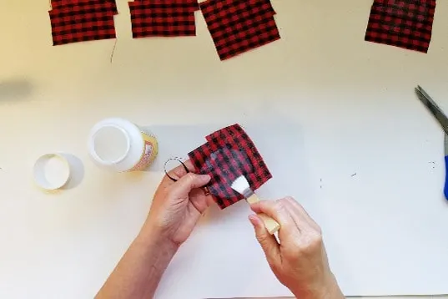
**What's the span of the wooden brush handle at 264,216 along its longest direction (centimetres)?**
5.0 centimeters

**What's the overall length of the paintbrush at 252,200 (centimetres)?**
8.0 centimeters

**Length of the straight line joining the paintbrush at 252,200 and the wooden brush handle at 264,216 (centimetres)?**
4.3 centimeters

